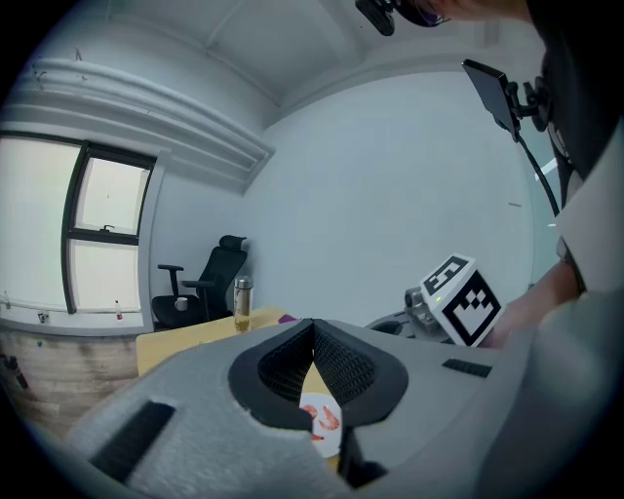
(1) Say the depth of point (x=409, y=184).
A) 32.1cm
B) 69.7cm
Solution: B
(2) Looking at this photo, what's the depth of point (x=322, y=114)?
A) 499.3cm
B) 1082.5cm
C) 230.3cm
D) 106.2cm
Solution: D
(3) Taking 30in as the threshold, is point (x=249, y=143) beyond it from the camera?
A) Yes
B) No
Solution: A
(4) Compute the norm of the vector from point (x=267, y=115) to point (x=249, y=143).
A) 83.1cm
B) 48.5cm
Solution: A
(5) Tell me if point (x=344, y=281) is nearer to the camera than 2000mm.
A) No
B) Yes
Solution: B
